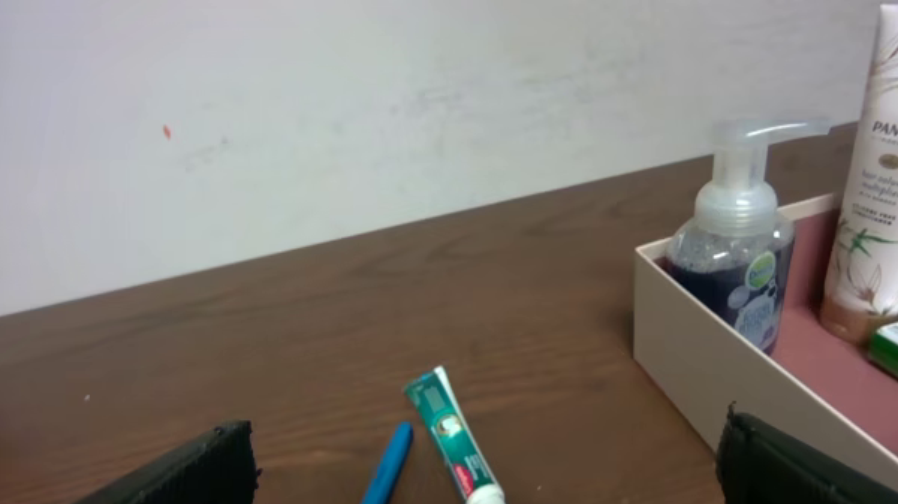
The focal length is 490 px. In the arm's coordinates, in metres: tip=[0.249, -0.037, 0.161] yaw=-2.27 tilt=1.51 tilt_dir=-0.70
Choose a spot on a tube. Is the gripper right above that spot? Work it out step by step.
Tube: pixel (428, 391)
Where the gripper would land: below the image
Error right in the image ≈ -0.053 m
Error up in the image ≈ 0.188 m
Image right, in the arm's axes = (cos(yaw), sin(yaw)) = (cos(-2.27), sin(-2.27)) = (-0.644, -0.765)
Image up, in the arm's axes = (-sin(yaw), cos(yaw)) = (0.765, -0.644)
Move = error right × image right + error up × image up = -0.053 × (-0.644, -0.765) + 0.188 × (0.765, -0.644) = (0.178, -0.081) m
Target = tip + move = (0.249, -0.037) + (0.178, -0.081) = (0.427, -0.118) m
Length of the move = √(0.178² + (-0.081)²) = 0.196 m
Lined up (within 0.02 m)? 0.196 ≥ 0.02, so no
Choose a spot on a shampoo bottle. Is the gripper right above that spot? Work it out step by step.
Shampoo bottle: pixel (731, 247)
Where the gripper would land: below the image
Error right in the image ≈ 0.134 m
Error up in the image ≈ 0.172 m
Image right, in the arm's axes = (cos(yaw), sin(yaw)) = (cos(-2.27), sin(-2.27)) = (-0.644, -0.765)
Image up, in the arm's axes = (-sin(yaw), cos(yaw)) = (0.765, -0.644)
Move = error right × image right + error up × image up = 0.134 × (-0.644, -0.765) + 0.172 × (0.765, -0.644) = (0.045, -0.213) m
Target = tip + move = (0.249, -0.037) + (0.045, -0.213) = (0.294, -0.250) m
Length of the move = √(0.045² + (-0.213)²) = 0.218 m
Lined up (within 0.02 m)? 0.218 ≥ 0.02, so no
